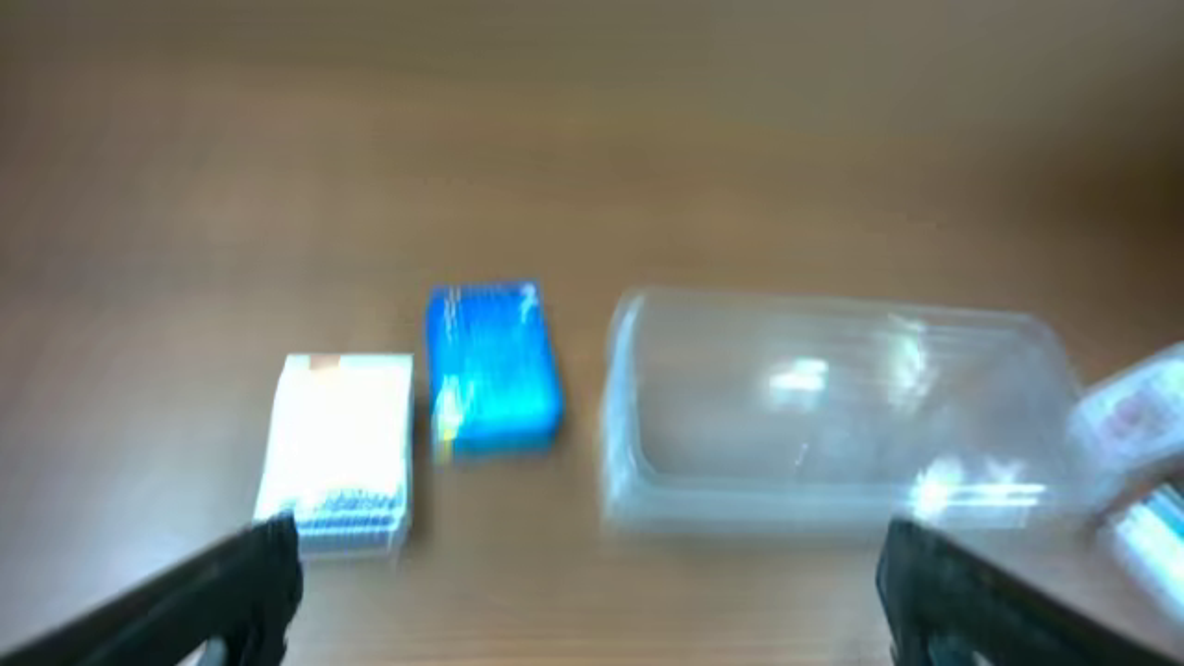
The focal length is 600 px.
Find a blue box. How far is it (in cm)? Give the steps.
Pixel: (494, 378)
Edge pixels: (488, 285), (500, 452)
Size in pixels = sqrt((500 - 488)^2 + (452 - 285)^2) = 167 px
True size ≈ 12.4 cm
Distance = focal length * true size / size in pixels = 600 * 12.4 / 167 = 44.6 cm
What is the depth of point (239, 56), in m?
0.56
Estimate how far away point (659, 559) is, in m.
0.40
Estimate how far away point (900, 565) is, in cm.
8.8
